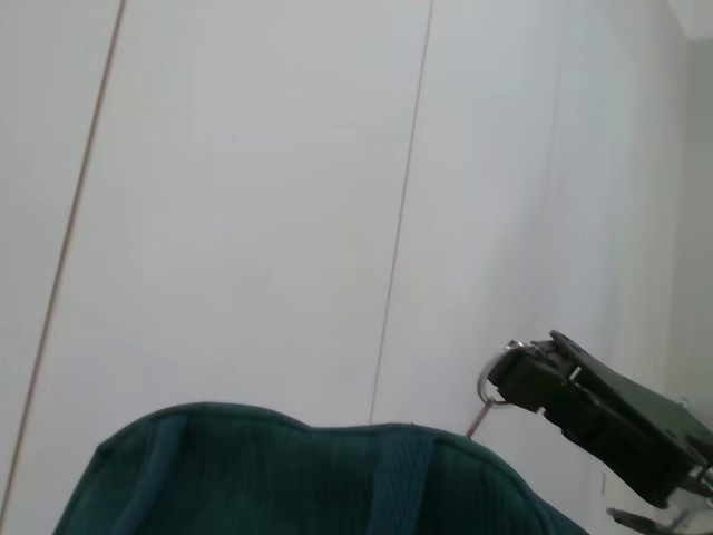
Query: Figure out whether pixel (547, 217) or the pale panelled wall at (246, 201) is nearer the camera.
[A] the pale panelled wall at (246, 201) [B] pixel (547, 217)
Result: A
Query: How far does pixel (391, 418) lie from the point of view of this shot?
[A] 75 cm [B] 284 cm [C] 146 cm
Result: A
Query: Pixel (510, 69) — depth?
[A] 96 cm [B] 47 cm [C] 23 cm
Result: A
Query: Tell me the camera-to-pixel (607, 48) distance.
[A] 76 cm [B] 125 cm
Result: B
